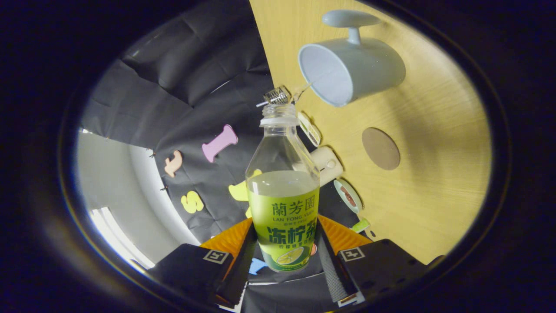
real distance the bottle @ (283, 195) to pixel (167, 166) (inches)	48
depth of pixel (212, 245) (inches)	3
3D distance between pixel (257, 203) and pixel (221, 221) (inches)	39
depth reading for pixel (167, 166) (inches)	34
